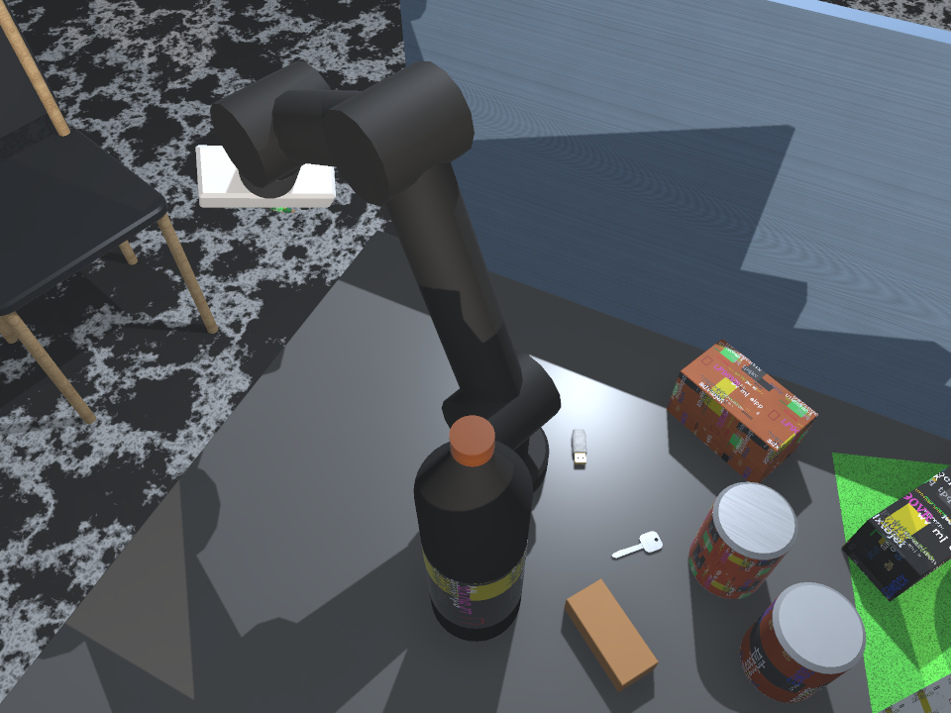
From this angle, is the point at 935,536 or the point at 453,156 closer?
the point at 453,156

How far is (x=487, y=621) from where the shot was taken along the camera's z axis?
0.70 meters

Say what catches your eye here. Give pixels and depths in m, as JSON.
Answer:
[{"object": "key", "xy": [644, 544], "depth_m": 0.794}, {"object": "box", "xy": [739, 411], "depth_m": 0.797}]

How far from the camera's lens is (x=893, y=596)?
752mm

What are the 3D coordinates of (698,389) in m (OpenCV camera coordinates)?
(0.232, 0.035, 0.818)

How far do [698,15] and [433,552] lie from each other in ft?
1.87

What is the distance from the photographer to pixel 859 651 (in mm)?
628

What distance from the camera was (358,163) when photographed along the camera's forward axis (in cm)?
58.8

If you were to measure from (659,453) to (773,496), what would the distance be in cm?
16.7

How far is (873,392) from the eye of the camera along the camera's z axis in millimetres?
1040

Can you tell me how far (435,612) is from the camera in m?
0.74

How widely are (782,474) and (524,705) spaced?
365 millimetres

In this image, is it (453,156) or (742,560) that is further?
(742,560)

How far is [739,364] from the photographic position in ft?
2.73

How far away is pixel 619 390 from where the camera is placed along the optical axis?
0.91 m

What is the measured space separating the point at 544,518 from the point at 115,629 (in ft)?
1.41

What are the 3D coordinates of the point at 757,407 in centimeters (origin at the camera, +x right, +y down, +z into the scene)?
(28.6, 5.2, 80.0)

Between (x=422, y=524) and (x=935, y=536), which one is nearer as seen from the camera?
(x=422, y=524)
